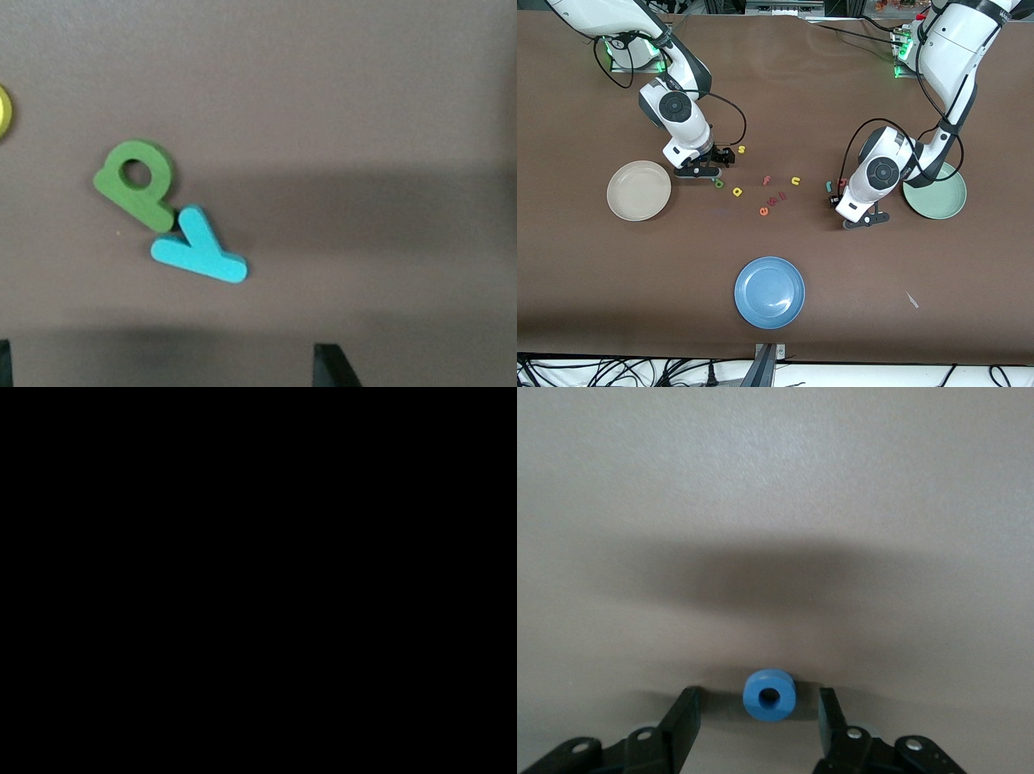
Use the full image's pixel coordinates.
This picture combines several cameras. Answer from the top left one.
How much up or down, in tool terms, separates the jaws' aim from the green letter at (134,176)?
Roughly 0.054 metres up.
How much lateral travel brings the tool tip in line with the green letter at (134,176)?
0.013 metres left, more or less.
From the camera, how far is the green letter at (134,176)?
Estimated at 0.187 metres.
